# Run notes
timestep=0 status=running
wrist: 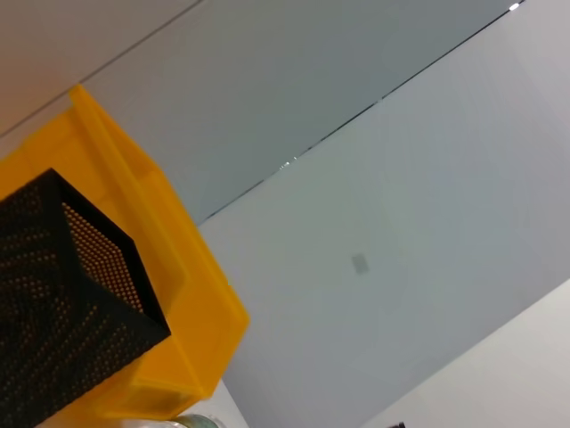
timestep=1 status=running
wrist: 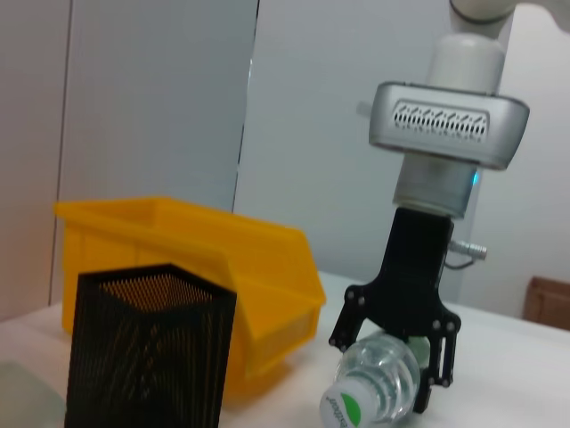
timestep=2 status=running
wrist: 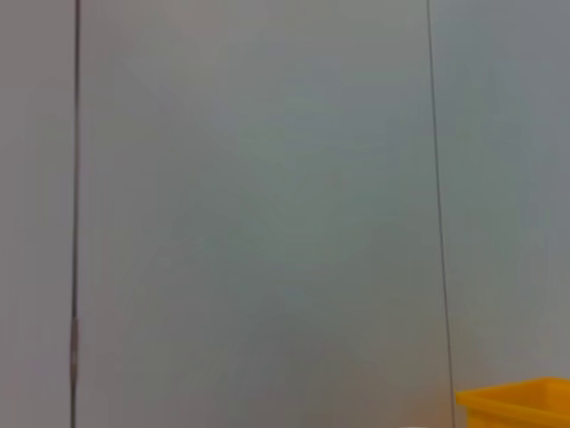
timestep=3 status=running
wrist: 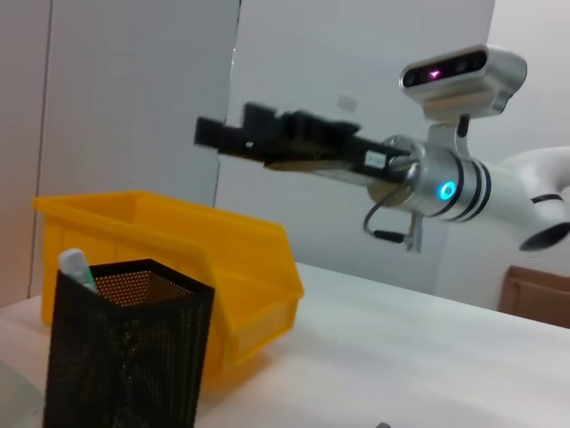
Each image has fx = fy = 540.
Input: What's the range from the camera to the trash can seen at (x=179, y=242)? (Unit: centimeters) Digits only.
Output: 41.2
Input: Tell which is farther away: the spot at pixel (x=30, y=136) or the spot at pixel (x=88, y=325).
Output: spot at pixel (x=30, y=136)
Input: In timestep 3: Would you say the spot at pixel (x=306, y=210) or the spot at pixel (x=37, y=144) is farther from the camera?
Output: spot at pixel (x=306, y=210)
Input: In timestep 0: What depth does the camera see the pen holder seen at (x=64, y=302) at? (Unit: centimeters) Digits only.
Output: 21.4
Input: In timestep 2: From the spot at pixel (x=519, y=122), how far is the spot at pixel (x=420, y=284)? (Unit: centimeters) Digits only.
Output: 30.2
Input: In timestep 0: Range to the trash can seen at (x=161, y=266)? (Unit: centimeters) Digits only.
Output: 33.1
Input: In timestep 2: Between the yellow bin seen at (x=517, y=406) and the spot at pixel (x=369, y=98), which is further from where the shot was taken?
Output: spot at pixel (x=369, y=98)
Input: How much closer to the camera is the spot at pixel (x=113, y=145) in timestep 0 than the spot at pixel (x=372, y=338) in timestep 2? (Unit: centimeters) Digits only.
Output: 17.1
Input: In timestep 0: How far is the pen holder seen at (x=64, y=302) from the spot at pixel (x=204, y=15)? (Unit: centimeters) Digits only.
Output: 35.3
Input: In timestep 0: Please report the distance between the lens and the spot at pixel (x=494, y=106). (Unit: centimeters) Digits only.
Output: 86.8
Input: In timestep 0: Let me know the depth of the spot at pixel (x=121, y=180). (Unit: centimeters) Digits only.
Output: 36.2
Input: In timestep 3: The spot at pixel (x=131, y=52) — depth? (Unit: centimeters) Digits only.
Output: 65.0
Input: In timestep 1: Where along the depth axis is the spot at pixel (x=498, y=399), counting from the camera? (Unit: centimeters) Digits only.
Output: 49.8
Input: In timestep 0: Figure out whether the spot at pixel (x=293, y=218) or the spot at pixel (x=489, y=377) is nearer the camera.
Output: spot at pixel (x=293, y=218)
